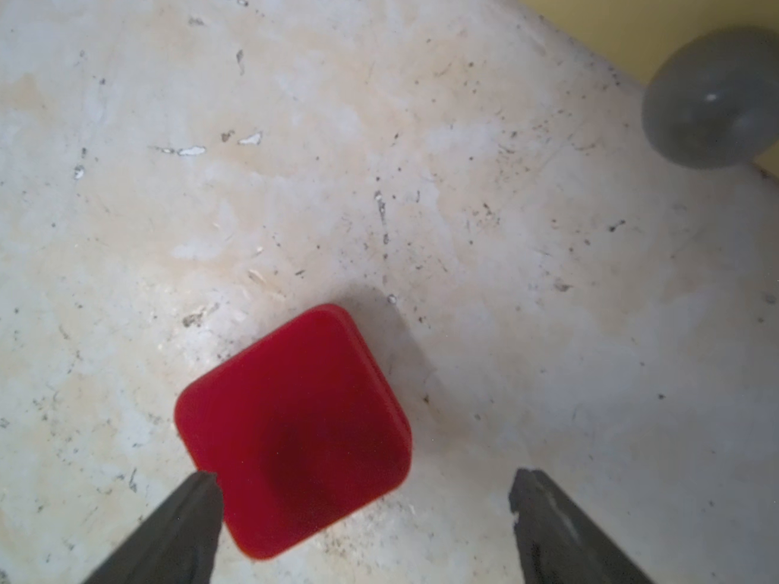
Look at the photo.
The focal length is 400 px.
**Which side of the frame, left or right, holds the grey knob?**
Right.

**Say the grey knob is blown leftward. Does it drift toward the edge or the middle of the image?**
The middle.

